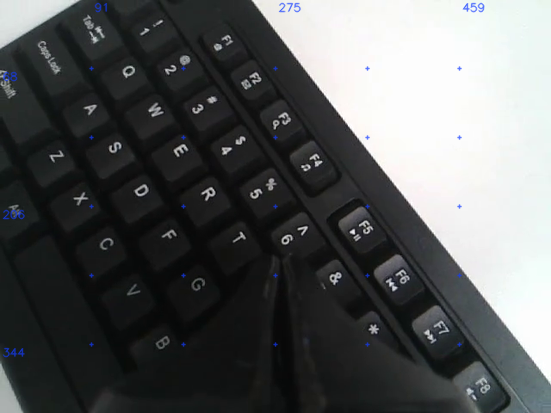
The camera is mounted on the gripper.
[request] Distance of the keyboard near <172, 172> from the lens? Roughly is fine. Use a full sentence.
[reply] Along the camera's viewing axis, the keyboard near <172, 172> is 0.15 m out.
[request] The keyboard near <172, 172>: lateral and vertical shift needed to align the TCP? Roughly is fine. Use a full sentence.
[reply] In the plane at right angles to the fingers, the tool must move to align with the keyboard near <172, 172> by 0.04 m left and 0.03 m up.
